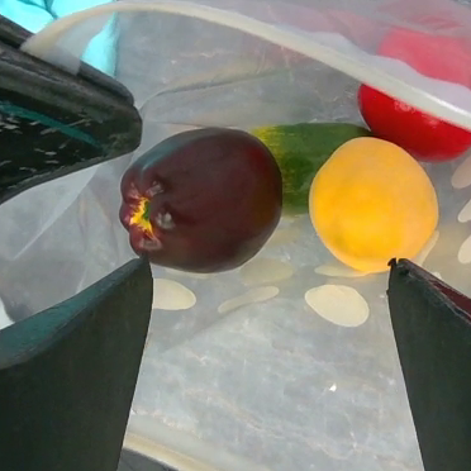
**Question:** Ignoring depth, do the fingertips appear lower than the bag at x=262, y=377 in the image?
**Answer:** No.

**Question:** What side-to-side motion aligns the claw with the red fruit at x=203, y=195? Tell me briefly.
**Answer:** For the red fruit at x=203, y=195: 30 mm to the left.

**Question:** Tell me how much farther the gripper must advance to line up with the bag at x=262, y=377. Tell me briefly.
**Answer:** Close to 50 mm.

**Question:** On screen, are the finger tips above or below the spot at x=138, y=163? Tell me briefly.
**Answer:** In the photo, the finger tips are below the spot at x=138, y=163.

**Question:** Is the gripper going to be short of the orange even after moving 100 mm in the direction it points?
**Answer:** No

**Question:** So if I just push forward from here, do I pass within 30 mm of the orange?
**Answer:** No

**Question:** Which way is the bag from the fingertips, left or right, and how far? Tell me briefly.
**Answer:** 7 mm to the left, more or less.

